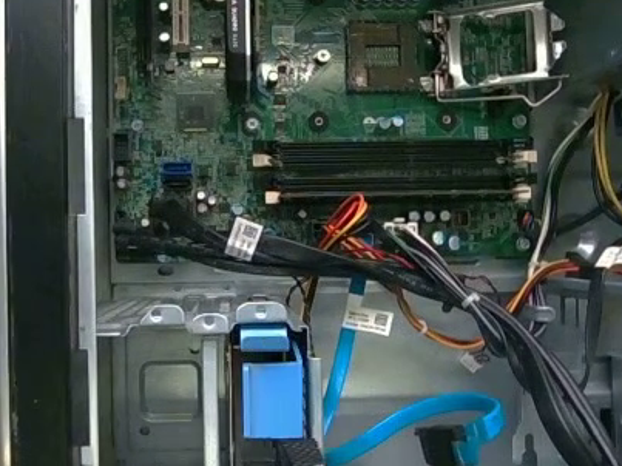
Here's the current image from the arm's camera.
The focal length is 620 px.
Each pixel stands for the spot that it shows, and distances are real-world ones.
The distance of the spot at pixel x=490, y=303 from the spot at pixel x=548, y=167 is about 119 millimeters.
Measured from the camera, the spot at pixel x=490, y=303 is 311 millimeters away.
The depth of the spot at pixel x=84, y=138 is 195 millimeters.
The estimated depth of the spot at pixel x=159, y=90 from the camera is 347 millimeters.
